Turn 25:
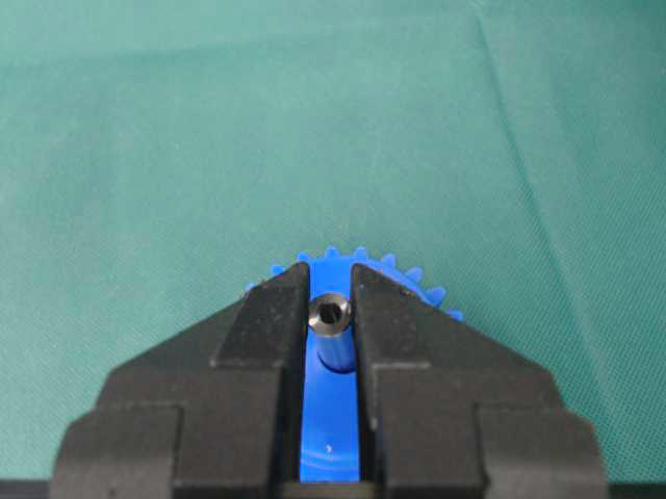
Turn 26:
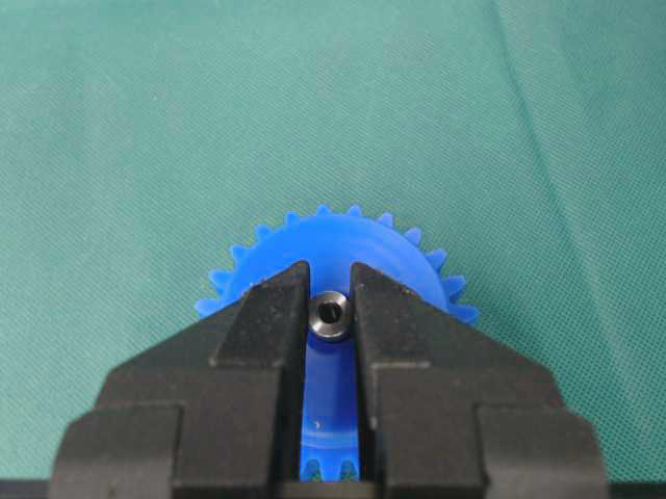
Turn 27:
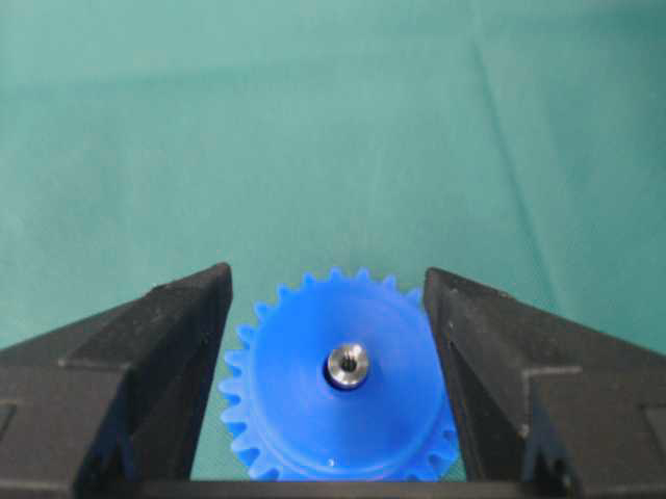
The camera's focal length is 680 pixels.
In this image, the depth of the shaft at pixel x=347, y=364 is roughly 19.6 cm.
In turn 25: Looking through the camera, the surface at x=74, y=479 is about 7.8 cm away.
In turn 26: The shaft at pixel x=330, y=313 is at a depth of 15.6 cm.
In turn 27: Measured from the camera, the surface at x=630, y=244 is 26.0 cm away.
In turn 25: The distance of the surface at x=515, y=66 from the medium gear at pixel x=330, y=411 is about 17.9 cm.
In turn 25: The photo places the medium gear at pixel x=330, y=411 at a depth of 18.1 cm.
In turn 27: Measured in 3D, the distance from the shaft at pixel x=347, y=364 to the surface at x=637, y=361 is 10.6 cm.
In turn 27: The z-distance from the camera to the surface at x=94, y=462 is 8.1 cm.
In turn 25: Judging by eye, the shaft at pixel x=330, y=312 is 15.4 cm from the camera.
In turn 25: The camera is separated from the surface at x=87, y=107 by 28.2 cm.
